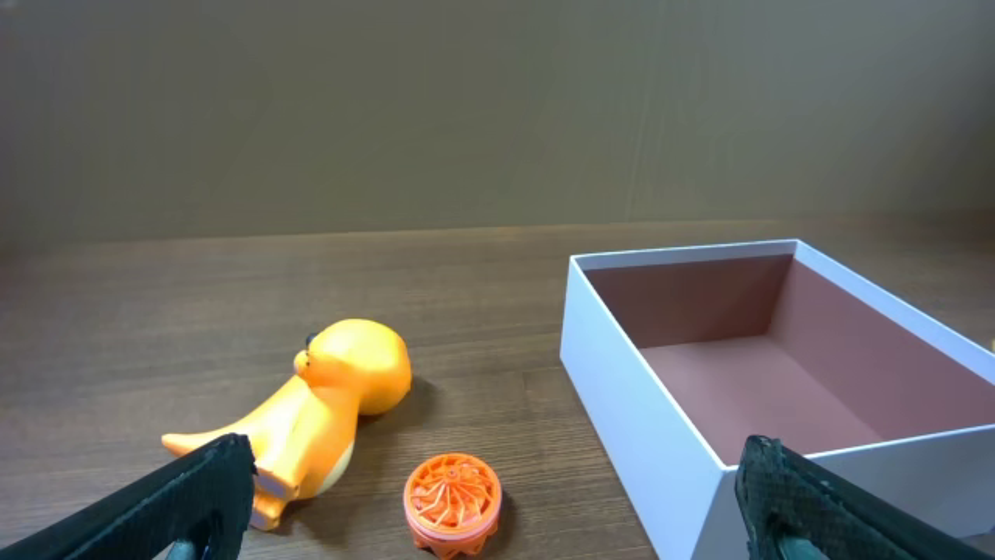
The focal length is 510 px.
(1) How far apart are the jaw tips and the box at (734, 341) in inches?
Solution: The box lies roughly 15 inches from the fingertips.
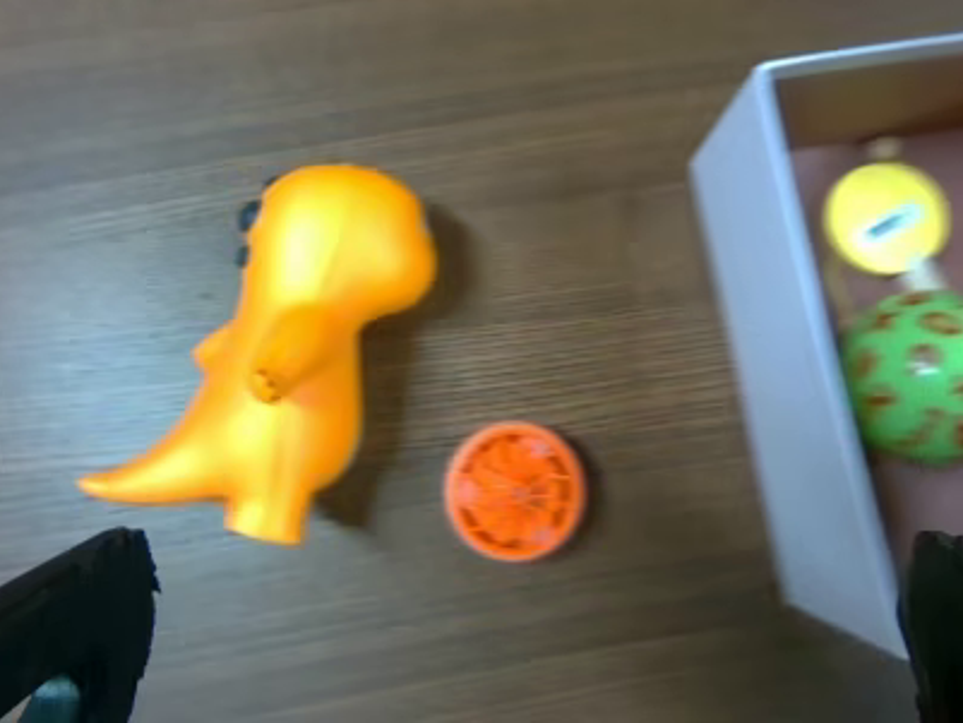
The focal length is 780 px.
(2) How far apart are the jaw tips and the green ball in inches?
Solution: The green ball lies roughly 9 inches from the fingertips.
